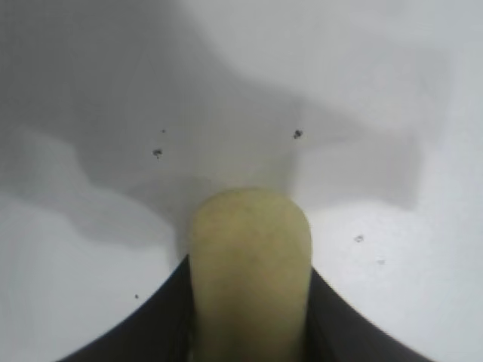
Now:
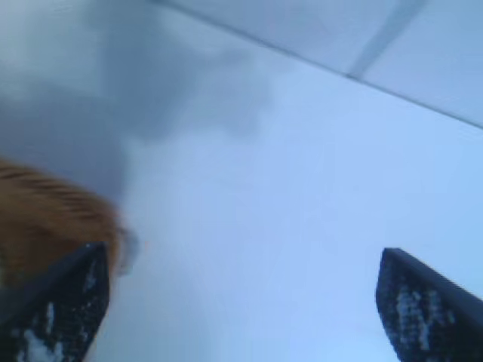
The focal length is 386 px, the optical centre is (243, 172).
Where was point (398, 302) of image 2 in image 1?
on the gripper
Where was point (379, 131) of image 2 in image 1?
out of view
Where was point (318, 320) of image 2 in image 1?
out of view
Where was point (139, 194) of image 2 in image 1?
out of view
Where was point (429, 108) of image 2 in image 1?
out of view
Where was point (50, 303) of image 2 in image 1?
on the gripper
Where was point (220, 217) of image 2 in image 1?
out of view
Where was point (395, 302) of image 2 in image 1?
on the gripper
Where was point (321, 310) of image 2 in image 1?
out of view
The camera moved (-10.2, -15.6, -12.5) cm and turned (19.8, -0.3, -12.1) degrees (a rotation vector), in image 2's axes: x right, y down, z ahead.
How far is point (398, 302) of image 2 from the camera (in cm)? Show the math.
Match in image 1: it moves with the camera, so can't triangulate
Depth ~ 10.9 cm
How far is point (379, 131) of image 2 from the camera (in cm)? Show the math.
Match in image 1: out of view, so can't triangulate
Depth ~ 28.7 cm
